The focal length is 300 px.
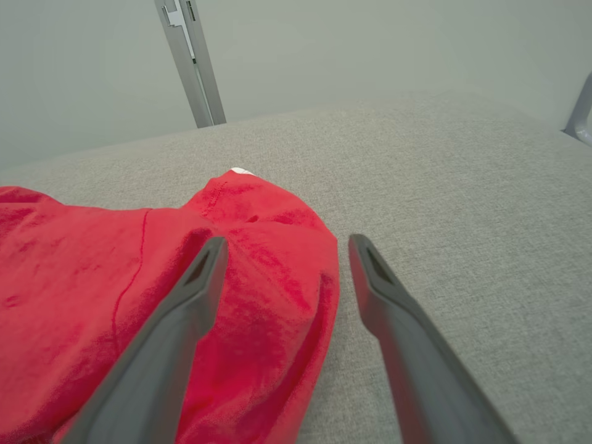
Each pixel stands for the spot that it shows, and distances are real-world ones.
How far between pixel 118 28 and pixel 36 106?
273 millimetres

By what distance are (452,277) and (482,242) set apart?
0.040m

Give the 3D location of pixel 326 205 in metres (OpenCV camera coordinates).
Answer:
(0.024, -0.013, 0.245)

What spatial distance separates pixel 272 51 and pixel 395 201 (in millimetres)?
565

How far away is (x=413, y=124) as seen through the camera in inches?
13.74

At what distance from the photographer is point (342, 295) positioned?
0.607 ft

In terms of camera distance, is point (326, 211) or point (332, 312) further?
point (326, 211)

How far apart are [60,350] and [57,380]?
0.015 meters

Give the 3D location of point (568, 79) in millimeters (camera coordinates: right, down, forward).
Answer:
(715, -374, 802)

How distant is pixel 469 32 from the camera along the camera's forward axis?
2.283 ft

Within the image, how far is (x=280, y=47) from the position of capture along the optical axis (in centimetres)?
65.7

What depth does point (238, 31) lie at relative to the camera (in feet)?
2.049

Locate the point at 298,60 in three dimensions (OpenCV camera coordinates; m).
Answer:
(0.006, -0.365, 0.678)

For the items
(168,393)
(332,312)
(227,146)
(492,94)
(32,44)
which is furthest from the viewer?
(492,94)

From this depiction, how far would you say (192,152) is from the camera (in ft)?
1.129

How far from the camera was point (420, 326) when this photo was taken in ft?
0.235

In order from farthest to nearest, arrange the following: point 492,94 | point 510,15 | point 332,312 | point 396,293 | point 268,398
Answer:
point 492,94
point 510,15
point 332,312
point 268,398
point 396,293

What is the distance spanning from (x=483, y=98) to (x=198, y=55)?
0.551 meters

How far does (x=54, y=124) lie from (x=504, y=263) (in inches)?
34.58

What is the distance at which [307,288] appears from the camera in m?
0.139

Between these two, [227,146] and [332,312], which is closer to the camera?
[332,312]

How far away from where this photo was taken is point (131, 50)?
60.2 centimetres
